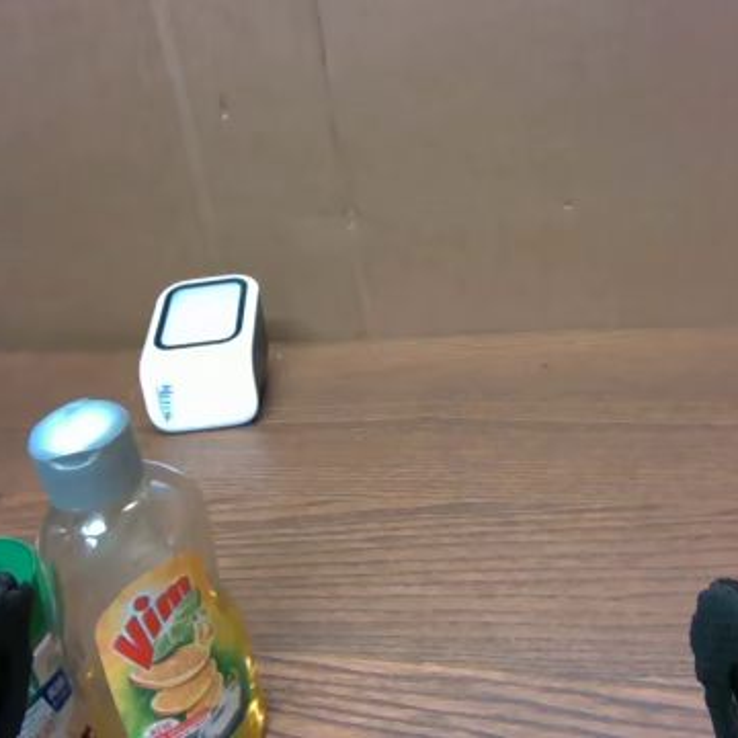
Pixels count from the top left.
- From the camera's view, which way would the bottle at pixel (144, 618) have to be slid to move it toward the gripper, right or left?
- right
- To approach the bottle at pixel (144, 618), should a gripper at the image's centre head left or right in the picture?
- left
